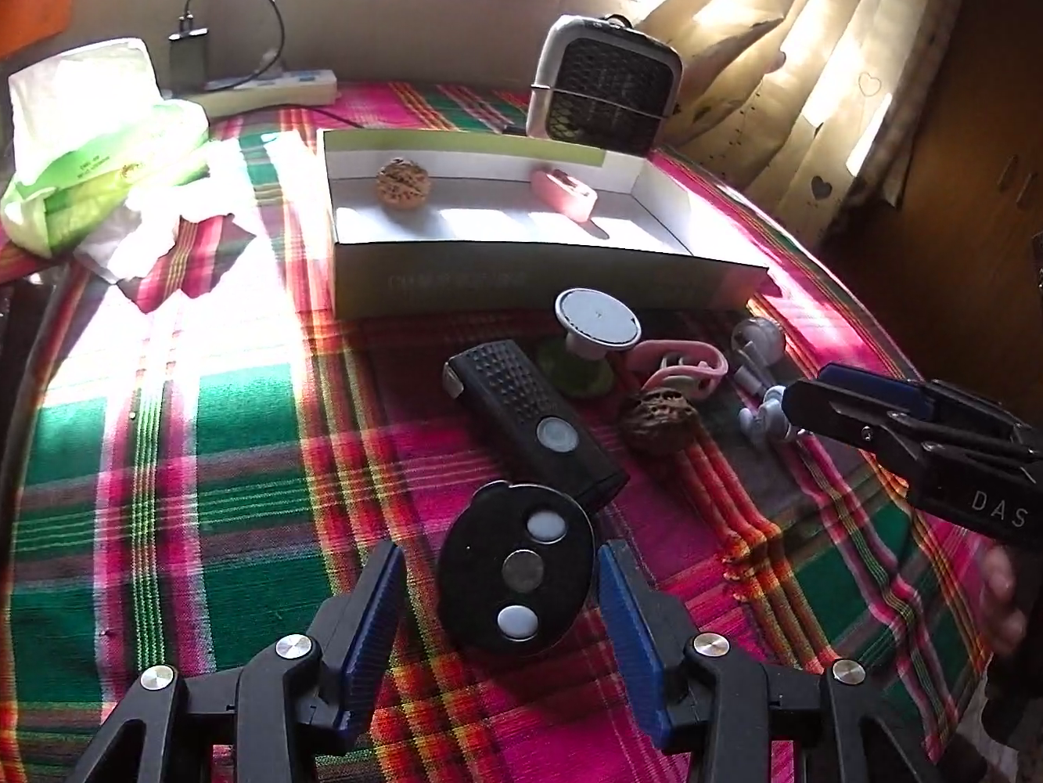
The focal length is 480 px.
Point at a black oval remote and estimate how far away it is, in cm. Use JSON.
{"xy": [515, 569], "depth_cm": 11.8}
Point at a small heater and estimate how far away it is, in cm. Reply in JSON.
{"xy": [606, 81], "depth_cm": 30.7}
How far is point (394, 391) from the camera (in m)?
0.17
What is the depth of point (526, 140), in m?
0.28
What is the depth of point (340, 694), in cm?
6.8
